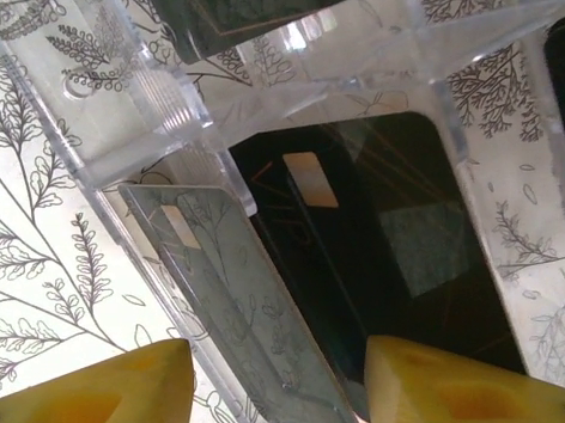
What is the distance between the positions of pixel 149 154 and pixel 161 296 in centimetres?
4.0

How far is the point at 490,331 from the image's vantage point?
7.6 cm

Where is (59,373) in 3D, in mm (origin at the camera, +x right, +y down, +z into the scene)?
(-61, 44, 128)

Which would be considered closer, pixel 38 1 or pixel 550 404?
pixel 550 404

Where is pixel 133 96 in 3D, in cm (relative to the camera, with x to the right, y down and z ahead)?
(-3.7, -2.9, 11.3)

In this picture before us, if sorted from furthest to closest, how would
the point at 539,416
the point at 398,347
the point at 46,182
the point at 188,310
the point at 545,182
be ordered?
the point at 545,182
the point at 188,310
the point at 46,182
the point at 398,347
the point at 539,416

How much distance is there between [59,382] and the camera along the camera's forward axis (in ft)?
0.239

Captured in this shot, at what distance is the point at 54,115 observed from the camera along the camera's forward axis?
10.9 cm

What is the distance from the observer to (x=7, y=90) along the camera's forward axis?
0.105 meters

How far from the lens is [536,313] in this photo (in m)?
0.174

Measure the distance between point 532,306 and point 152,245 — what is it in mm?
137

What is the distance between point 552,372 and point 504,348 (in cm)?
13.5

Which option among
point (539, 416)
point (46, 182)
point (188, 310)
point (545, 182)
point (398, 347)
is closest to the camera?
point (539, 416)

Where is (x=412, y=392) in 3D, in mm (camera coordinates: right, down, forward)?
(19, 27, 70)

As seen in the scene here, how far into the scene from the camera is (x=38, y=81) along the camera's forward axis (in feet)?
0.349

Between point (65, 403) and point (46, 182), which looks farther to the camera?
point (46, 182)

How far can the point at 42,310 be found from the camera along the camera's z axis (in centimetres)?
12.2

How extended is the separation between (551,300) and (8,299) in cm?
17.8

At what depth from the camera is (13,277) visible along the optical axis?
0.385 ft

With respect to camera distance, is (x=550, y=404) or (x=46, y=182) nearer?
(x=550, y=404)

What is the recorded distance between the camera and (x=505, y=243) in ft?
0.527

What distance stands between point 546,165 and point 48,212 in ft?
0.503

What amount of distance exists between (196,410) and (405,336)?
0.270 feet
